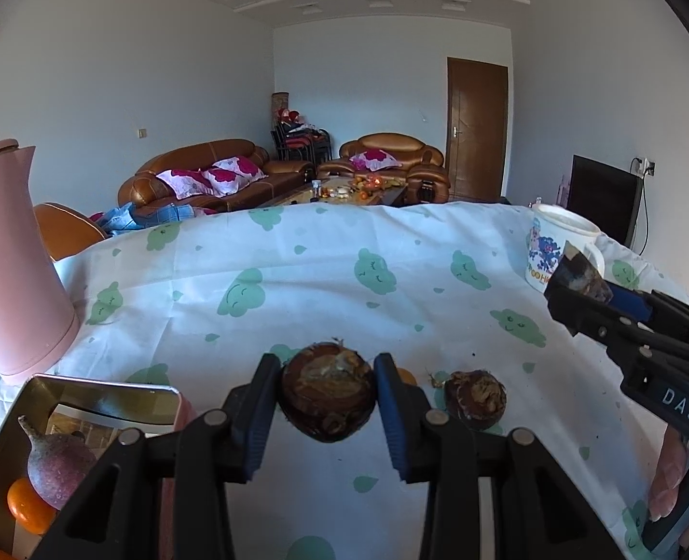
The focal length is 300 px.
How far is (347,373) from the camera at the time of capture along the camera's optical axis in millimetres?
101

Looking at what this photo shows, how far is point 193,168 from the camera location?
7.694 feet

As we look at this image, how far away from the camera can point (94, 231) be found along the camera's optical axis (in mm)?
833

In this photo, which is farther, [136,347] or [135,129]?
[135,129]

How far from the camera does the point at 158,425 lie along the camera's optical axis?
15.0 centimetres

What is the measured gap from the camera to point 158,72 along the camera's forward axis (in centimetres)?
190.2

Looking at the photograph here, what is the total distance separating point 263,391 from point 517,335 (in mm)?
241

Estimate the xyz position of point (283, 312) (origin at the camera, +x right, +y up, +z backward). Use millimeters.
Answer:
(-56, -30, -268)

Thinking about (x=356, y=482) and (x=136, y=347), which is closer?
(x=356, y=482)

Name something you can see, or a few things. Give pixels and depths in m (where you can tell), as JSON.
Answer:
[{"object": "dark round fruit", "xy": [328, 396], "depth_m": 0.095}, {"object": "table", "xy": [316, 290], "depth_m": 0.295}, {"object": "reddish fruit", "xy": [58, 469]}]

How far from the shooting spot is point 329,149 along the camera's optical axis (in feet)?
13.015

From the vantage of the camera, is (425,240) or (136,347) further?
(425,240)

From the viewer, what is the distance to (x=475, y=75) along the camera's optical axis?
9.985ft

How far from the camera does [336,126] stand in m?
3.895

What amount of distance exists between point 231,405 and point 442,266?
314 mm

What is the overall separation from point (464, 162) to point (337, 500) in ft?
14.268

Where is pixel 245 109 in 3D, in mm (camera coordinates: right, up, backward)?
(-1282, 2302, -3316)

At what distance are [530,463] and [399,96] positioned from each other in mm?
4361
